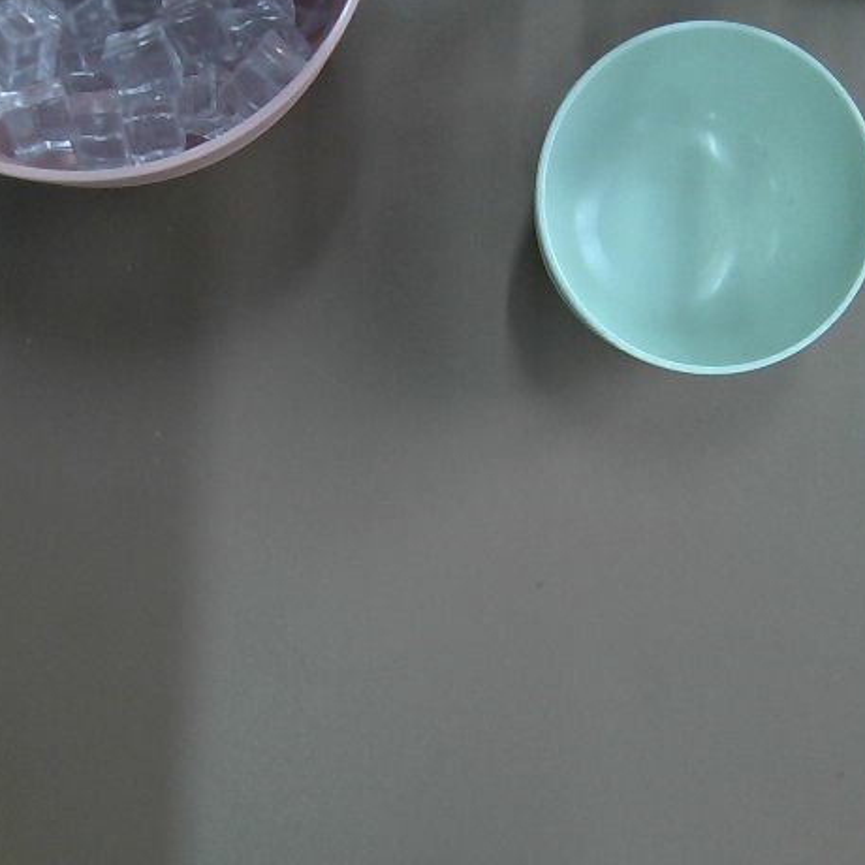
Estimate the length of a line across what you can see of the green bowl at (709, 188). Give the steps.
Actual size ≈ 13.4 cm
Opposite edges: (708, 21), (708, 373)
Size in pixels = 373 - 21 = 352 px
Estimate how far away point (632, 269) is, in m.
0.380
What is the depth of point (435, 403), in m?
0.381
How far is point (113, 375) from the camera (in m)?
0.371
